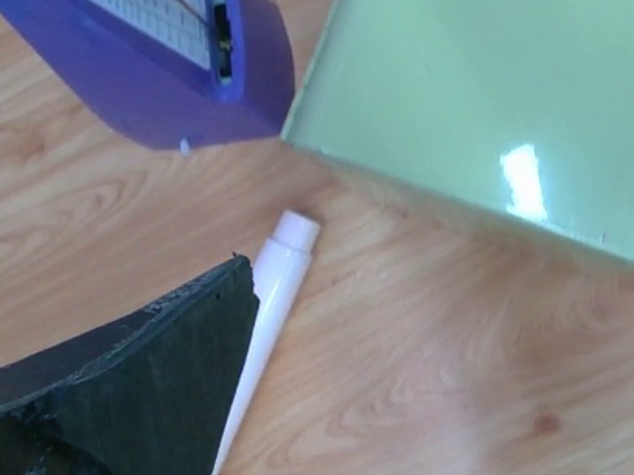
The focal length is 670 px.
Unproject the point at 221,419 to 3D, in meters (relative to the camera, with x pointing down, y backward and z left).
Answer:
(0.035, -0.136, 0.017)

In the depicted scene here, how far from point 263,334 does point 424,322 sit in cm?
9.9

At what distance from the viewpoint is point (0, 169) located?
0.51 metres

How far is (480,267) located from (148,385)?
1.104ft

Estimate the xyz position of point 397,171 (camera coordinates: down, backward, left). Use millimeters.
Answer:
(-23, -234, -28)

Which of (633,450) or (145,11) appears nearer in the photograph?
(145,11)

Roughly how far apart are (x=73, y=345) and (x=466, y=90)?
0.17 metres

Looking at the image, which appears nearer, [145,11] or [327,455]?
[145,11]

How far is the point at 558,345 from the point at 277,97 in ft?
0.77

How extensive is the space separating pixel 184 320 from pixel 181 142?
0.36m

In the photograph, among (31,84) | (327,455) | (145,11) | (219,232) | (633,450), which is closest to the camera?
(145,11)

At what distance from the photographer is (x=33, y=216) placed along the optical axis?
19.67 inches

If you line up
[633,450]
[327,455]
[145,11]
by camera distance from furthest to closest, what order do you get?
[327,455] → [633,450] → [145,11]

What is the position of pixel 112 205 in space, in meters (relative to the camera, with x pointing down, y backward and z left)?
(-0.022, -0.485, 0.133)

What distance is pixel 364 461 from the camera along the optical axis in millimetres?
427

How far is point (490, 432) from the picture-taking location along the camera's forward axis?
407 mm

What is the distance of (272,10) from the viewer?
1.477 feet

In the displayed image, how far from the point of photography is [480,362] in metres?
0.41

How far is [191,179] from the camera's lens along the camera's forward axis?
471 millimetres

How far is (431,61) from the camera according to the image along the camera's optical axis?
0.23 meters

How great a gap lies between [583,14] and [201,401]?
190 millimetres

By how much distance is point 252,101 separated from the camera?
406 millimetres

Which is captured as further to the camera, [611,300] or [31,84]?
[31,84]
